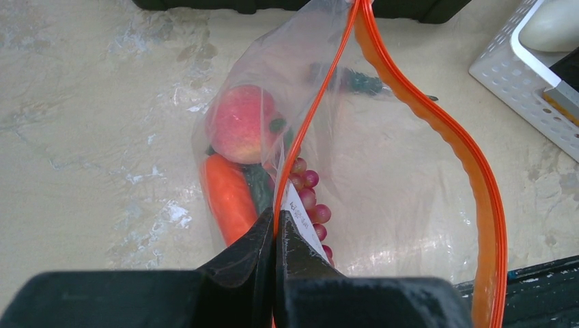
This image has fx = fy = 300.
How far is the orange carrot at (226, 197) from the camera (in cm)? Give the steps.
Actual size ≈ 4.3 cm
Edges: (209, 205), (248, 188)
Size in pixels = √((248 − 209)² + (205 − 188)²) = 43 px
Depth = focal length × actual size / size in pixels = 300 × 4.3 / 43 = 30.0 cm
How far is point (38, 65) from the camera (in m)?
0.34
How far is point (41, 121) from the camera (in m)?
0.33
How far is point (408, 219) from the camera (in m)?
0.34
